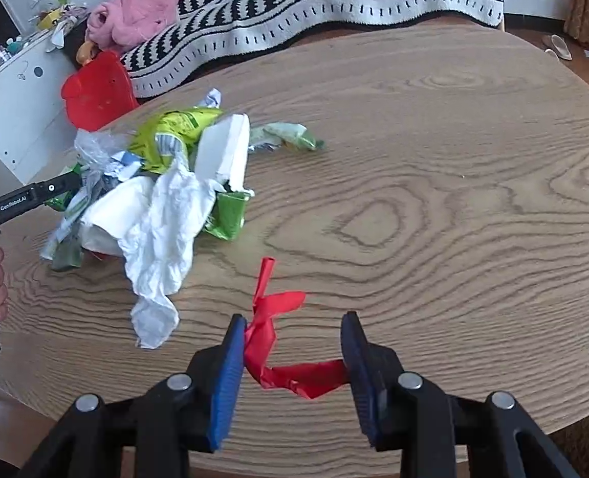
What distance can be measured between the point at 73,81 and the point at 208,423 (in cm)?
139.3

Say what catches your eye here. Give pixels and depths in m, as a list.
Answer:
- red ribbon [258, 345]: 0.114 m
- round wooden table [473, 178]: 0.198 m

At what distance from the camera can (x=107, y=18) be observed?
0.902 m

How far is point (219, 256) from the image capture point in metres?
0.227

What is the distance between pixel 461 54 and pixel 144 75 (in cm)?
108.4

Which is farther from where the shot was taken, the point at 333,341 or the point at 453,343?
the point at 333,341

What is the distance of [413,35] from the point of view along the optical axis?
0.370 metres

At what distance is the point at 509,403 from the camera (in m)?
0.061

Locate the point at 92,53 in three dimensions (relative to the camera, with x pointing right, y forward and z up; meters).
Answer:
(-0.890, 0.989, 0.828)

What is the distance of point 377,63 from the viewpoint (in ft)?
1.107

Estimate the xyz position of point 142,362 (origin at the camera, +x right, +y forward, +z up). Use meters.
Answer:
(-0.109, 0.192, -0.087)

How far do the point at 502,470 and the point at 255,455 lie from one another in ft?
0.436

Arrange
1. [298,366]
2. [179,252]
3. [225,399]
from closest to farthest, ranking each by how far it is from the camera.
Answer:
[225,399] < [298,366] < [179,252]

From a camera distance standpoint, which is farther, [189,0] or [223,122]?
[189,0]

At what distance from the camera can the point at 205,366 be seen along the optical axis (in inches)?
3.31

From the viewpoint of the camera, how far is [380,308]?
0.168 meters

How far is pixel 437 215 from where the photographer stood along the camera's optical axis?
19.0 centimetres

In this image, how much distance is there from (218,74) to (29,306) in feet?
1.499
